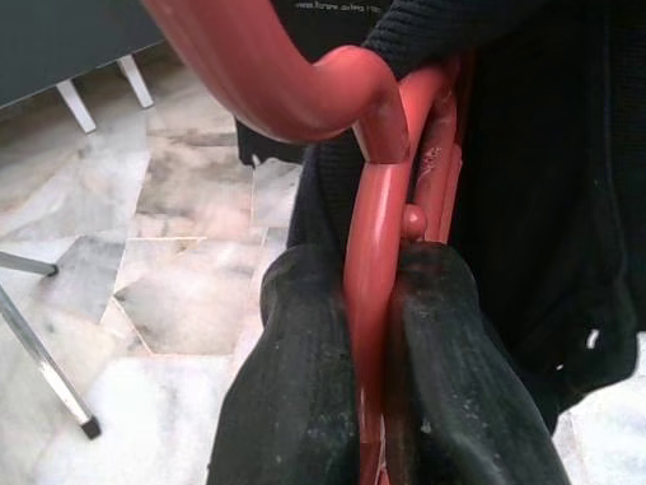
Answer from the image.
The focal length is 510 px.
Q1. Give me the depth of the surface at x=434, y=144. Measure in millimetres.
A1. 106 mm

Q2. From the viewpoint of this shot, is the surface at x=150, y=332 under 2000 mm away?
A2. yes

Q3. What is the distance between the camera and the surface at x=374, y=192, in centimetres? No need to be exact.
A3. 8 cm

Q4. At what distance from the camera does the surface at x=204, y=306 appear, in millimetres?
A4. 1041 mm

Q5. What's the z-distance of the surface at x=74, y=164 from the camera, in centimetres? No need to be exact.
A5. 144 cm

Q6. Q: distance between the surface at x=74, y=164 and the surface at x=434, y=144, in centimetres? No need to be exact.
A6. 153 cm

